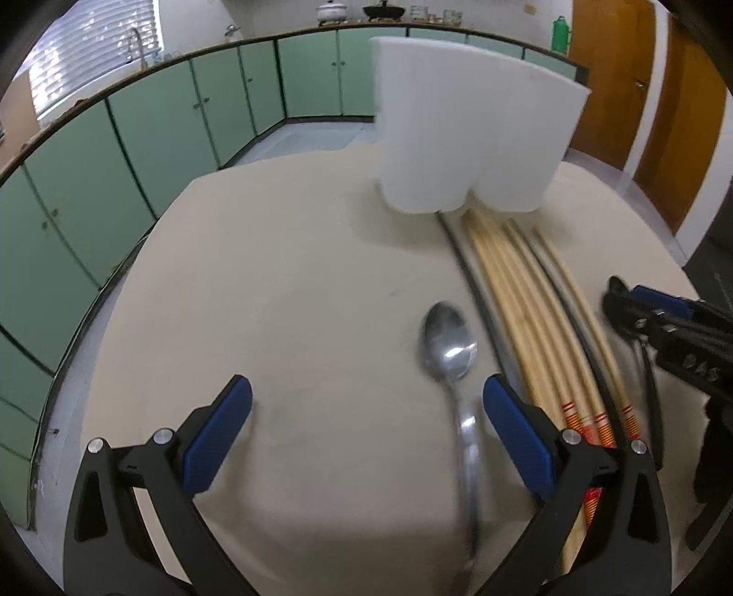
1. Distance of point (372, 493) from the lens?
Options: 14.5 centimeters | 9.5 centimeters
9.5 centimeters
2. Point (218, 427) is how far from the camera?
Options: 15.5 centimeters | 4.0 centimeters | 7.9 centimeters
7.9 centimeters
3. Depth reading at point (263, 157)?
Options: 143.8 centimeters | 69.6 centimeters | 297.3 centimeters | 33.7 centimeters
143.8 centimeters
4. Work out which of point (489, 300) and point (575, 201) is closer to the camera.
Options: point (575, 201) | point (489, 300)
point (489, 300)
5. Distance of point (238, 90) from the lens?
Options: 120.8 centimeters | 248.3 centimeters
120.8 centimeters
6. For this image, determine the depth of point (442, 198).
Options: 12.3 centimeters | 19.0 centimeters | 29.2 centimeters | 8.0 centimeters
19.0 centimeters
